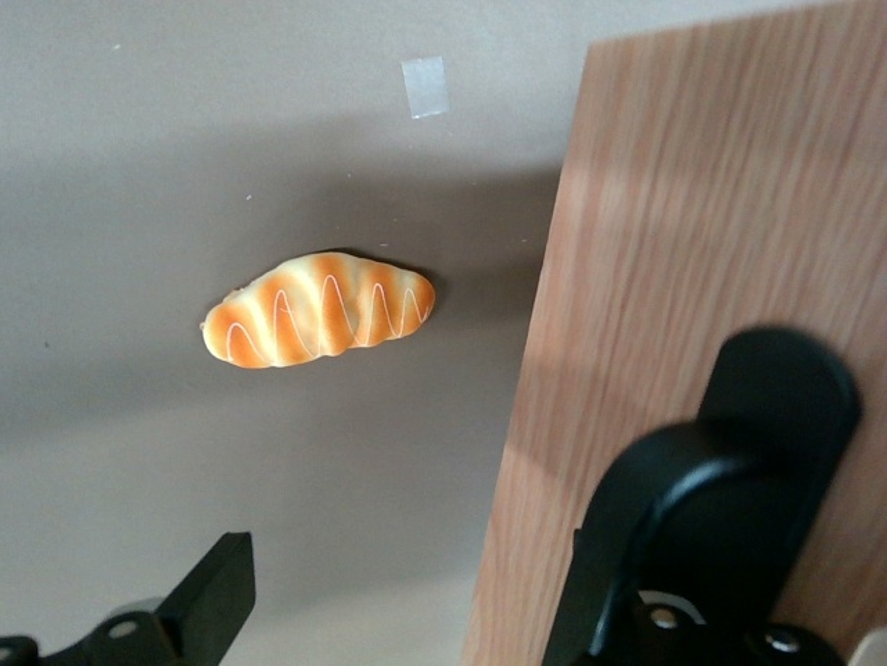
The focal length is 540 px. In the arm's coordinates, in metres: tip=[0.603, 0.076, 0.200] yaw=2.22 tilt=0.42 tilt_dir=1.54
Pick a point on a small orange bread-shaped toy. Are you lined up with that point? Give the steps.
Small orange bread-shaped toy: pixel (325, 304)
Going straight down, the gripper lands at: (329, 320)
Offset right in the picture ≈ -0.001 m
Offset up in the picture ≈ 0.010 m
Picture right, in the arm's axes = (cos(yaw), sin(yaw)) = (cos(2.22), sin(2.22)) = (-0.605, 0.797)
Picture up, in the arm's axes = (-sin(yaw), cos(yaw)) = (-0.797, -0.605)
Move = offset right × picture right + offset up × picture up = -0.001 × (-0.605, 0.797) + 0.010 × (-0.797, -0.605) = (-0.007, -0.007) m
Goal = tip + move = (0.603, 0.076) + (-0.007, -0.007) = (0.596, 0.069) m
Length of the move = √((-0.007)² + (-0.007)²) = 0.010 m
Lined up (within 0.02 m)? 0.010 < 0.02, so yes
